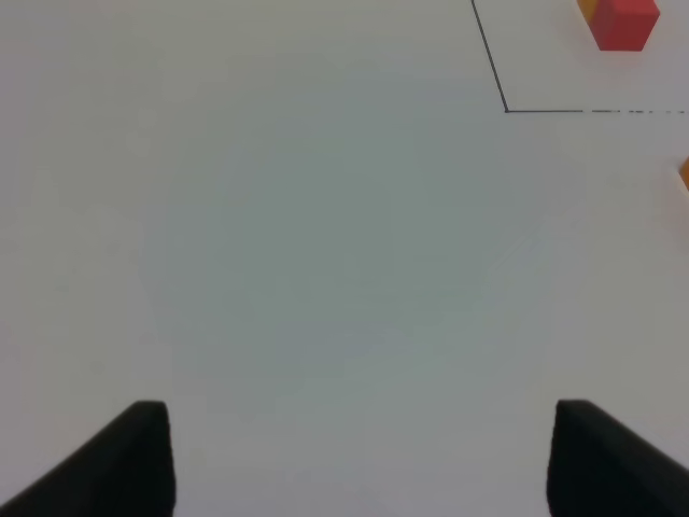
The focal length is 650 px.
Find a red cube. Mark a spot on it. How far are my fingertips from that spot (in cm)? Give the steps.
Where the fingertips would meet: at (368, 421), depth ~ 12.4 cm
Red cube: at (622, 24), depth ~ 59.5 cm
Forward = object depth - fingertip depth = 59.5 - 12.4 = 47.1 cm
Right of the fingertips ~ 24.2 cm
Down from the fingertips ~ -24.5 cm
Total distance = sqrt(forward**2 + right**2 + down**2) = sqrt(47.1**2 + 24.2**2 + (-24.5)**2) = 58.3 cm
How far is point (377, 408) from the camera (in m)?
0.37
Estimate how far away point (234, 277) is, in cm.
41.5
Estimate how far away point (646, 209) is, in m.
0.48
